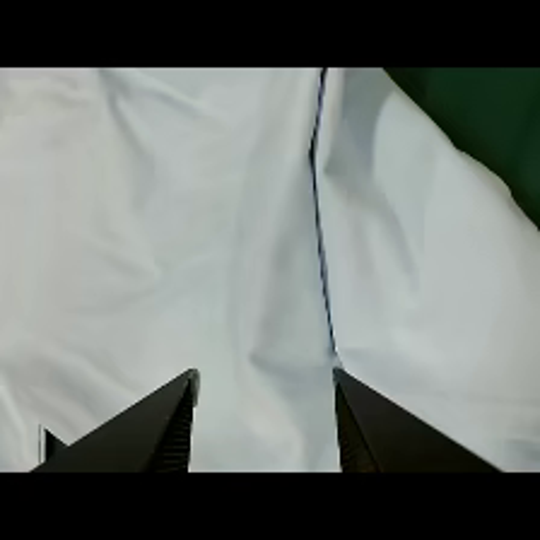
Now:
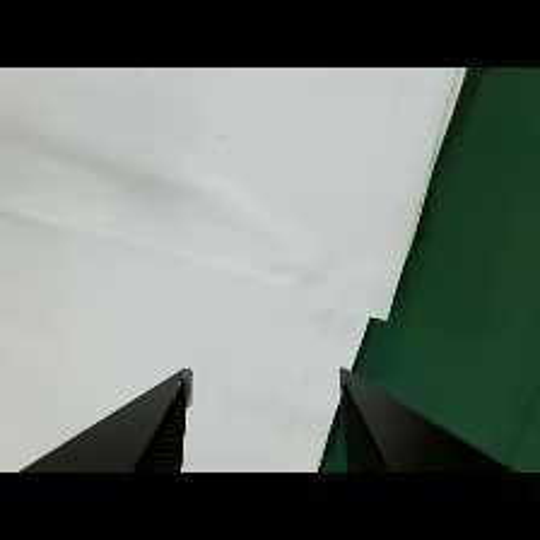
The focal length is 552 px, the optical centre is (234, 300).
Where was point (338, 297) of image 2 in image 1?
out of view
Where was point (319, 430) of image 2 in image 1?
out of view
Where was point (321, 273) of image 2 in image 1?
out of view
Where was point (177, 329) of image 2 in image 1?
[489, 417]
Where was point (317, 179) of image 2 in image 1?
out of view
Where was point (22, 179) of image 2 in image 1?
[373, 254]
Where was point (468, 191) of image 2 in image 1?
out of view
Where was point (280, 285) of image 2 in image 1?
out of view
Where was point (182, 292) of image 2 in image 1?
[504, 382]
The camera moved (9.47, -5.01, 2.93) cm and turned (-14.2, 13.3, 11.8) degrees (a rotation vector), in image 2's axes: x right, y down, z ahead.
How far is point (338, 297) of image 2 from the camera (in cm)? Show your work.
Same point in image 1: out of view, so can't triangulate
Estimated depth: about 26.8 cm
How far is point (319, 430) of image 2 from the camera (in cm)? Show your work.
Same point in image 1: out of view, so can't triangulate
Estimated depth: about 29.6 cm
